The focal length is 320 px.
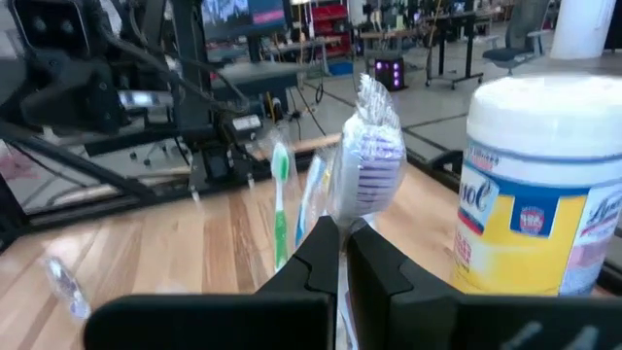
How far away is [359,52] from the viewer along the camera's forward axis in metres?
5.947

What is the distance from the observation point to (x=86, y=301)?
381 mm

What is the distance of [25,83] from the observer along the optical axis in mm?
227

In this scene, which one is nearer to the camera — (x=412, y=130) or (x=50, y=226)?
(x=50, y=226)

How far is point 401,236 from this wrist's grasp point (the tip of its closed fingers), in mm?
347

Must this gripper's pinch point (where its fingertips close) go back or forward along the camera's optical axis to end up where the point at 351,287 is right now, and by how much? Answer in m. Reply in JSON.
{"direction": "back", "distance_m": 0.020}

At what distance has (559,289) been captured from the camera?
237 mm

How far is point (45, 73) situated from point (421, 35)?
5.817 meters

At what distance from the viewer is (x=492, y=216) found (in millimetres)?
238

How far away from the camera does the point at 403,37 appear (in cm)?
546.2

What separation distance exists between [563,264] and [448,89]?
4.972 m

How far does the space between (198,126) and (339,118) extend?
3503 millimetres

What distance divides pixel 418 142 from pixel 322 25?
3500mm

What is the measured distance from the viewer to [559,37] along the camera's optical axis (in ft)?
15.654

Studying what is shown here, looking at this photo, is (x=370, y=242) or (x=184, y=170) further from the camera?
(x=184, y=170)

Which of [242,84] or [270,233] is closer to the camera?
[270,233]

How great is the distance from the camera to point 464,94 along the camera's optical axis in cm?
432.8

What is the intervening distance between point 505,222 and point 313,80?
6143mm

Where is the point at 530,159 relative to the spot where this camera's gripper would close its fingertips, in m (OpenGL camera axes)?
(0.133, 0.029, -0.095)

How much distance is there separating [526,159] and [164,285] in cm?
40.9

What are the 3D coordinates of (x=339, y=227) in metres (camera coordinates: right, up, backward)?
(0.009, -0.016, -0.096)

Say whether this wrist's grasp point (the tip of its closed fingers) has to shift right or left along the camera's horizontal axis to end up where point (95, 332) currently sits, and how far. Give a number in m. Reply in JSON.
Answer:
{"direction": "left", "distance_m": 0.036}

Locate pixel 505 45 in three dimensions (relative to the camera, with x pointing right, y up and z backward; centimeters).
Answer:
(263.8, 176.7, -422.8)

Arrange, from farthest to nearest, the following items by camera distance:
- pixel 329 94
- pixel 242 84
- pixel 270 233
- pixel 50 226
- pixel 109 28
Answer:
pixel 329 94
pixel 242 84
pixel 50 226
pixel 270 233
pixel 109 28

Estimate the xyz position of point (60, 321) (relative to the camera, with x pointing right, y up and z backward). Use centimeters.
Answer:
(-29.1, -16.9, -36.4)

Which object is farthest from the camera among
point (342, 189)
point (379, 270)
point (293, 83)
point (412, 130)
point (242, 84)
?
point (412, 130)

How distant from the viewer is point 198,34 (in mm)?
534
